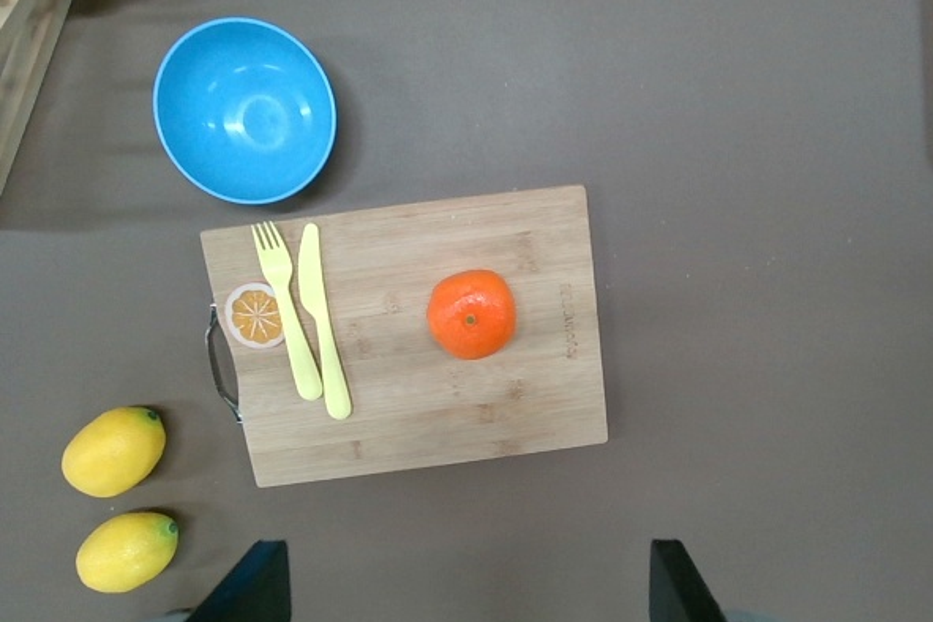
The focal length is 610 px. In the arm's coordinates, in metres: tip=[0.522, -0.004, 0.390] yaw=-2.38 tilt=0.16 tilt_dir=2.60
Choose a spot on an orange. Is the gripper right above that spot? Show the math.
Orange: pixel (471, 307)
Spot straight below the gripper: (479, 304)
Error right in the picture ≈ -0.007 m
Error up in the picture ≈ -0.002 m
Picture right, in the arm's axes = (cos(yaw), sin(yaw)) = (cos(-2.38), sin(-2.38)) = (-0.724, -0.690)
Picture up, in the arm's axes = (-sin(yaw), cos(yaw)) = (0.690, -0.724)
Move = error right × picture right + error up × picture up = -0.007 × (-0.724, -0.690) + (-0.002) × (0.690, -0.724) = (0.004, 0.006) m
Target = tip + move = (0.522, -0.004) + (0.004, 0.006) = (0.526, 0.002) m
Length of the move = √(0.004² + 0.006²) = 0.007 m
Lined up (within 0.02 m)? 0.007 < 0.02, so yes
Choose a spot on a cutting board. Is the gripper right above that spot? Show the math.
Cutting board: pixel (430, 409)
Spot straight below the gripper: (479, 304)
Error right in the picture ≈ -0.048 m
Error up in the picture ≈ -0.106 m
Picture right, in the arm's axes = (cos(yaw), sin(yaw)) = (cos(-2.38), sin(-2.38)) = (-0.724, -0.690)
Picture up, in the arm's axes = (-sin(yaw), cos(yaw)) = (0.690, -0.724)
Move = error right × picture right + error up × picture up = -0.048 × (-0.724, -0.690) + (-0.106) × (0.690, -0.724) = (-0.038, 0.110) m
Target = tip + move = (0.522, -0.004) + (-0.038, 0.110) = (0.484, 0.106) m
Length of the move = √((-0.038)² + 0.110²) = 0.116 m
Lined up (within 0.02 m)? 0.116 ≥ 0.02, so no
